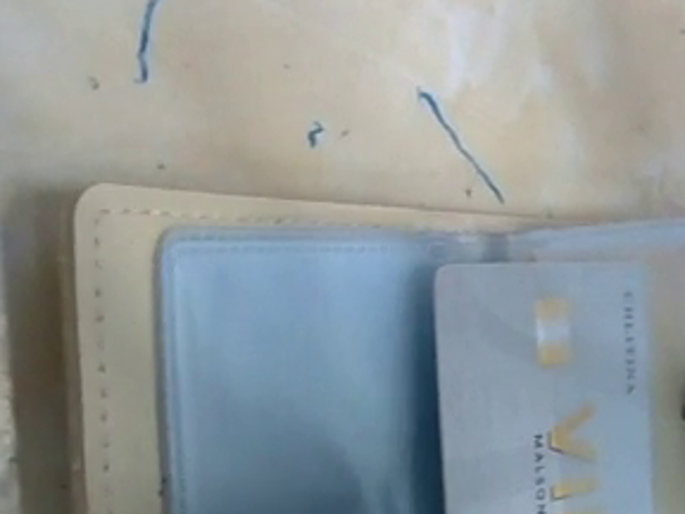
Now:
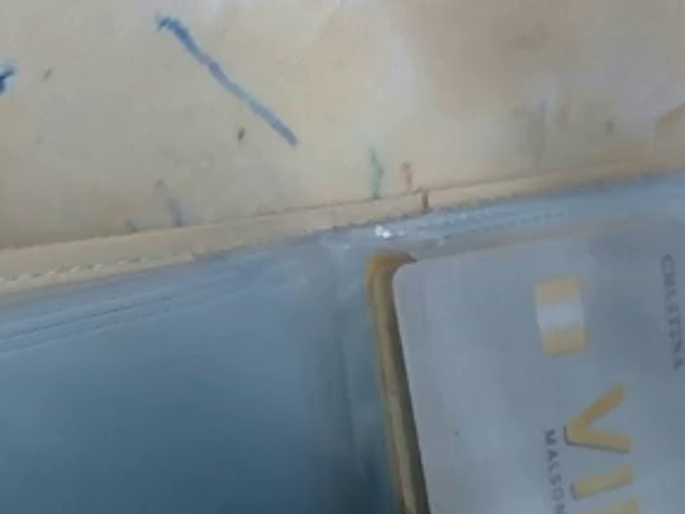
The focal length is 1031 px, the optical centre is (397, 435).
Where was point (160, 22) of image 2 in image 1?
[420, 95]
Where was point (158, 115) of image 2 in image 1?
[416, 172]
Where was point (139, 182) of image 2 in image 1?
[402, 228]
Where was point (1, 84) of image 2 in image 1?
[313, 139]
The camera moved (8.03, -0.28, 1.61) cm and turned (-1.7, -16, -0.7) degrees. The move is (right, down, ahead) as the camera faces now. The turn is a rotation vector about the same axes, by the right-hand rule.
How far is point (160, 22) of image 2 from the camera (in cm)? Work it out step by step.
Match in image 1: (420, 95)
Lens distortion: small
Without the rotation = (420, 95) rotated by (1.7, 16, 0.7) degrees = (724, 45)
Parallax in x = 724 - 160 = 564 px
Pixels from centre = 724 - 397 = 327 px
Depth = (focal length * move right - pixels from centre * move ahead) / parallax = (1031 * 8.03 - 327 * 1.61) / 564 = (8278.93 - 526.47) / 564 = 7752.46 / 564 = 13.7 cm
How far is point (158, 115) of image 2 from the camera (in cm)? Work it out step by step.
Match in image 1: (416, 172)
Lens distortion: small
Without the rotation = (416, 172) rotated by (1.7, 16, 0.7) degrees = (718, 128)
Parallax in x = 718 - 158 = 560 px
Pixels from centre = 718 - 397 = 321 px
Depth = (focal length * move right - pixels from centre * move ahead) / parallax = (1031 * 8.03 - 321 * 1.61) / 560 = (8278.93 - 516.81) / 560 = 7762.12 / 560 = 13.9 cm
